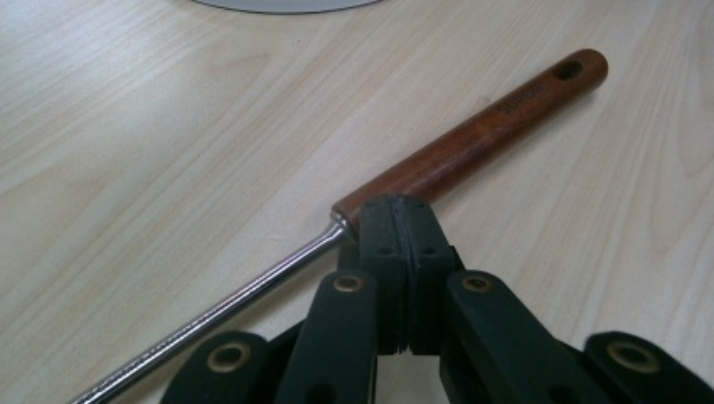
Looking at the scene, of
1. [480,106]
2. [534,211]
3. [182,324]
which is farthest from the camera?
[480,106]

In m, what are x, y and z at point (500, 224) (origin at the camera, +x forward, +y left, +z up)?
(0.128, -0.050, -0.008)

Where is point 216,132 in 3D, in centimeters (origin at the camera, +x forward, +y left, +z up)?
(14.0, 5.4, 2.7)

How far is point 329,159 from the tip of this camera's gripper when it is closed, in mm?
39

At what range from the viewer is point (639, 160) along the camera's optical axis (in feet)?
0.468

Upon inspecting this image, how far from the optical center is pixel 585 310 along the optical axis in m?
0.116

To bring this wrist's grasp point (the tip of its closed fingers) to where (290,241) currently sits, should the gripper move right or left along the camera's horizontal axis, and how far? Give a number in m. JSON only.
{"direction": "left", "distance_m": 0.032}

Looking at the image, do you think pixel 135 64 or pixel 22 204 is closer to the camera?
pixel 22 204

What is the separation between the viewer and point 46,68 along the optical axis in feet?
0.493

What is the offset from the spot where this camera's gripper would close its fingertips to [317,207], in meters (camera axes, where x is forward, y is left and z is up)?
(0.014, 0.023, 0.006)

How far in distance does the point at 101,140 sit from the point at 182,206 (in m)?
0.044

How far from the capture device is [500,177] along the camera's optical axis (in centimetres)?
13.7

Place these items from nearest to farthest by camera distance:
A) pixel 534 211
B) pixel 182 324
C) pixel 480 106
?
pixel 182 324 → pixel 534 211 → pixel 480 106

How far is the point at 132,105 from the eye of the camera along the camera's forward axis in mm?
144

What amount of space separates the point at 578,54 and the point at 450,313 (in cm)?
13.4

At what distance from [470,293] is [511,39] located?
15.0 cm

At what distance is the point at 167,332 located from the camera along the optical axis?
0.108 metres

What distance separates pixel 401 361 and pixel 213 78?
131 mm

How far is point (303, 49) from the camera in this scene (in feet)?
0.531

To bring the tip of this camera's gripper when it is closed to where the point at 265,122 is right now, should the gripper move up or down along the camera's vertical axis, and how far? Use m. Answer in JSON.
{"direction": "up", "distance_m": 0.039}

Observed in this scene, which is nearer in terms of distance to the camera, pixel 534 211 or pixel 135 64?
pixel 534 211

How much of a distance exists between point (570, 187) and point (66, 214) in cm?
17.9

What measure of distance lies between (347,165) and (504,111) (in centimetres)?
6.1

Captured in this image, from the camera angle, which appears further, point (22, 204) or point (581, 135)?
point (581, 135)

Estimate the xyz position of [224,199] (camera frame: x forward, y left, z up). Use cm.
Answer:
(12.8, 4.6, 0.1)

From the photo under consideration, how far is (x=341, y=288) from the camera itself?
68mm

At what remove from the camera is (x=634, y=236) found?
0.128m
